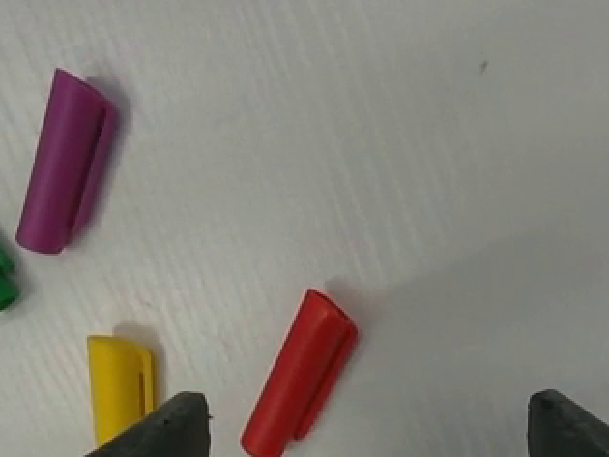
Query: Scanning this photo from bottom to top, which of the red cap near (323, 337) or the purple cap near (82, 119) do you reach last?
Result: the purple cap
Query: Is a leftward sweep from the image centre the one that risks meeting the purple cap near (82, 119)?
Result: yes
Query: If the red cap near (323, 337) were moved to the other side of the purple cap near (82, 119), which way would it travel in the picture, right or left?
Result: left
Query: Picture this frame reflected across its horizontal center line. On which side of the red cap near (323, 337), left or right, does the yellow cap near (120, 365) land?
Result: left
Query: Which way should I slide the crop box to centre the yellow cap near (120, 365), right or left?
Result: left
